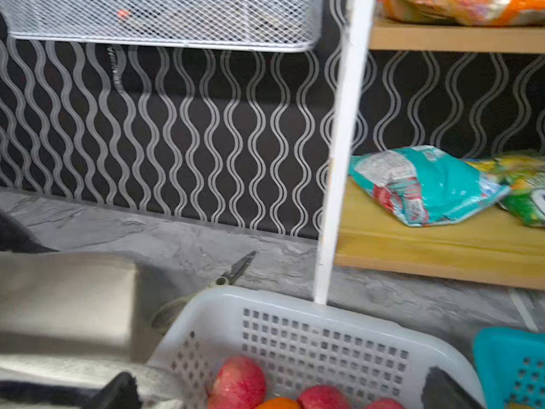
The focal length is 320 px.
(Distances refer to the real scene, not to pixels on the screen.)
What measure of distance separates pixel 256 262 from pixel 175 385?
315 mm

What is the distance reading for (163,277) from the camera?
0.496 m

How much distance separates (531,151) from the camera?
40.3 centimetres

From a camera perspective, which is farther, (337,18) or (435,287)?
(435,287)

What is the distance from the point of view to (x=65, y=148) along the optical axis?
665 mm

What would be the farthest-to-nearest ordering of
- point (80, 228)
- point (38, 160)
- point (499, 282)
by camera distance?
point (38, 160) → point (80, 228) → point (499, 282)

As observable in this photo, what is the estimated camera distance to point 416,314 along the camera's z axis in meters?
0.431

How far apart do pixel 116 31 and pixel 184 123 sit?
0.203m

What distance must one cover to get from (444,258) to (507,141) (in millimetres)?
268

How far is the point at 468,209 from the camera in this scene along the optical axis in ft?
1.010

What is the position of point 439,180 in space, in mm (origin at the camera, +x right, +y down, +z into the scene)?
(175, -24, 327)

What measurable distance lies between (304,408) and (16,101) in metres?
0.736

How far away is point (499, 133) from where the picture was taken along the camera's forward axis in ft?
1.430

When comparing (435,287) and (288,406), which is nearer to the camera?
(288,406)

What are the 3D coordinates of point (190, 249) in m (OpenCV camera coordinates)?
(-0.140, 0.073, 0.548)

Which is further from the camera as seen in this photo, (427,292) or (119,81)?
(119,81)

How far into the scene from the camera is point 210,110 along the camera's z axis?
54.2 cm

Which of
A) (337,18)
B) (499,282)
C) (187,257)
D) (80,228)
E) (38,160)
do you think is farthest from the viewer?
(38,160)

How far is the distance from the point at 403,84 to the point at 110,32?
1.238 ft

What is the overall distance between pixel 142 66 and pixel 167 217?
25.8 centimetres

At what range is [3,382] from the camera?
0.189 metres

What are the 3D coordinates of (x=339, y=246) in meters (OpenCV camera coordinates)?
(0.064, 0.037, 0.297)

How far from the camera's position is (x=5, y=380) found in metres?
0.188
